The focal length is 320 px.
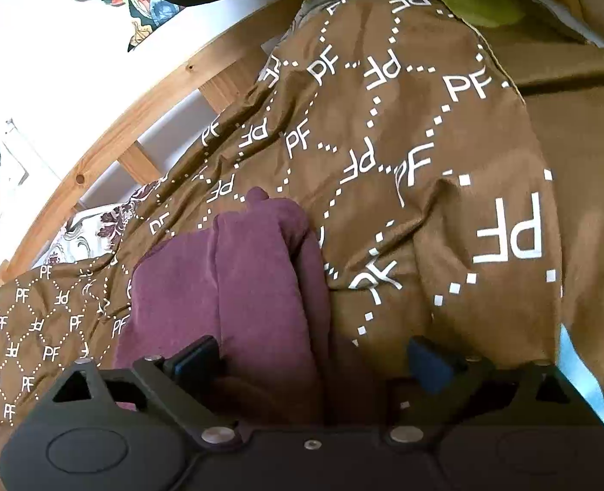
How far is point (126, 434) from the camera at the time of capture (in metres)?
0.049

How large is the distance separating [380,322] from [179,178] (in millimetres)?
297

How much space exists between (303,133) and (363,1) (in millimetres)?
132

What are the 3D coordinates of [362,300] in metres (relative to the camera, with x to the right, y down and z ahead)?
(0.034, 0.031, 0.176)

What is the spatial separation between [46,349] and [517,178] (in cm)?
59.2

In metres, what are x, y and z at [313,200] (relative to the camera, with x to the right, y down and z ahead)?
(0.009, -0.034, 0.243)

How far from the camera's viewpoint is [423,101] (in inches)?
6.55

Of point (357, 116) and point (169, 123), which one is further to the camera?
point (169, 123)

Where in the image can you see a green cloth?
(477, 2)

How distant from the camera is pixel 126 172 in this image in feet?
1.684

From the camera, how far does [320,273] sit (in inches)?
7.41

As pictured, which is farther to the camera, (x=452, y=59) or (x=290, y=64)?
(x=290, y=64)

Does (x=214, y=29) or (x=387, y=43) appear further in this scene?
(x=214, y=29)

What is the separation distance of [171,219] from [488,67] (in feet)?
1.053

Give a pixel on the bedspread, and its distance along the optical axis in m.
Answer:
[438,208], 0.132 m

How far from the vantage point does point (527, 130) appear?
110mm

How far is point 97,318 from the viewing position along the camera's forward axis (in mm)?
375

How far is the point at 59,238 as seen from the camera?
0.510m

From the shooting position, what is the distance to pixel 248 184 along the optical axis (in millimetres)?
298
